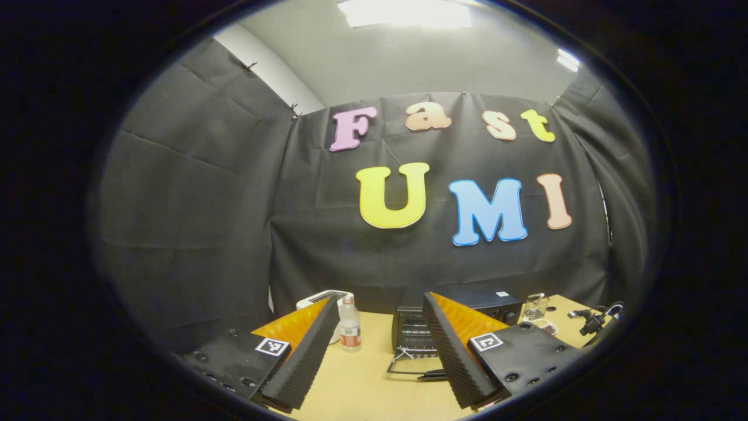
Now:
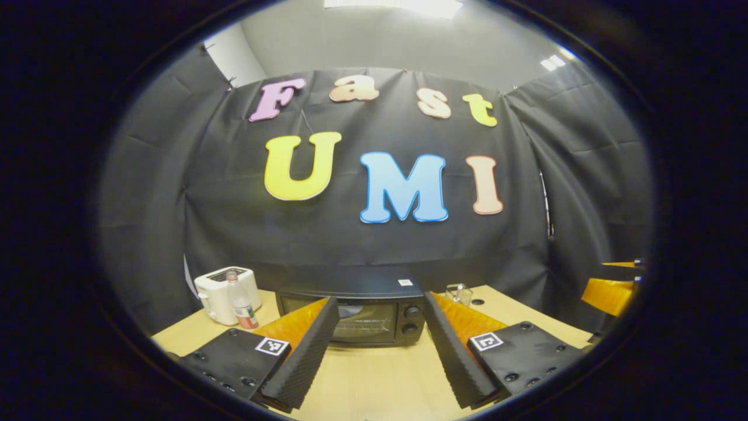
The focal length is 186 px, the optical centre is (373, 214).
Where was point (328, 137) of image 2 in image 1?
[417, 167]
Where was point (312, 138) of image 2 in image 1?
[401, 169]
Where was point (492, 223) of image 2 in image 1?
[563, 236]
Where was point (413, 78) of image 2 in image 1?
[474, 101]
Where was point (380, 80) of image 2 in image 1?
[447, 106]
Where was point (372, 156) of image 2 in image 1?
[459, 184]
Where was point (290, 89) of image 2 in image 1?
[363, 118]
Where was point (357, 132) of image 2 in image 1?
[440, 161]
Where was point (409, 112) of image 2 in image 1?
[481, 137]
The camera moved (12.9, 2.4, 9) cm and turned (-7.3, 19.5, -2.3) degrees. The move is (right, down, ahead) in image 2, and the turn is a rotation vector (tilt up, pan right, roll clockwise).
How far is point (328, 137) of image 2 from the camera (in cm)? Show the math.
Same point in image 1: (417, 167)
Lens distortion: too large to triangulate
Depth by eye ≈ 75.1 cm
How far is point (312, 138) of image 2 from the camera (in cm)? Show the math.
Same point in image 1: (401, 169)
Lens distortion: too large to triangulate
Depth by eye ≈ 74.5 cm
